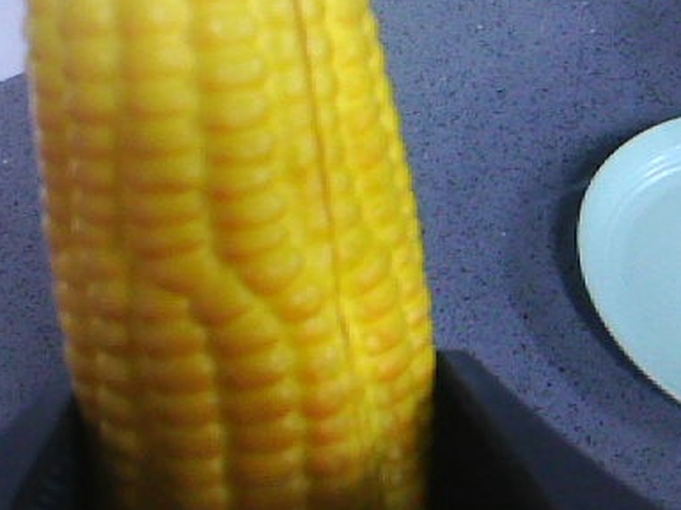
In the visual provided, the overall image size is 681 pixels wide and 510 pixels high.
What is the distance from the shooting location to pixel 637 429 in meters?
0.45

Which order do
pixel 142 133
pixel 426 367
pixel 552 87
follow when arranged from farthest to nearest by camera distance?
1. pixel 552 87
2. pixel 426 367
3. pixel 142 133

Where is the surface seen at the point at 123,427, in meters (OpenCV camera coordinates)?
(-0.023, 0.019, 0.094)

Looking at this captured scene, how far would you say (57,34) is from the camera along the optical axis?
84mm

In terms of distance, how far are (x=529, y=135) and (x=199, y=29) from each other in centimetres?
48.0

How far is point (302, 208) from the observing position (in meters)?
0.09

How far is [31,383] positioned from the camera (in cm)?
46.3

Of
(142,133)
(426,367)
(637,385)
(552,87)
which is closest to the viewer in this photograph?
(142,133)

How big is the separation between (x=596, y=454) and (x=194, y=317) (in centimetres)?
39.2

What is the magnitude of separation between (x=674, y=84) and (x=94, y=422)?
53.5 centimetres

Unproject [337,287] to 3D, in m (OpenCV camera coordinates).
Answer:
(0.000, 0.003, 0.092)

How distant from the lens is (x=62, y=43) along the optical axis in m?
0.08

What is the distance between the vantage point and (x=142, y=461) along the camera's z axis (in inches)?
3.71

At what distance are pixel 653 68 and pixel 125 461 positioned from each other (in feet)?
1.77

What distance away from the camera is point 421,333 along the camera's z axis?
10.5 cm

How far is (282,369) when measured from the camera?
0.09 m

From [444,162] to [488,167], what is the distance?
2.6 cm

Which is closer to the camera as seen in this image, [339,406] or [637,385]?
[339,406]

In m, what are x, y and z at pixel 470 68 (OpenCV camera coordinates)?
(0.084, -0.120, 0.568)

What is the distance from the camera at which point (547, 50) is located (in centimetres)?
57.7

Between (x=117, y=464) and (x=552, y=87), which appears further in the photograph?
(x=552, y=87)

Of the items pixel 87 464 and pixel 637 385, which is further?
pixel 637 385
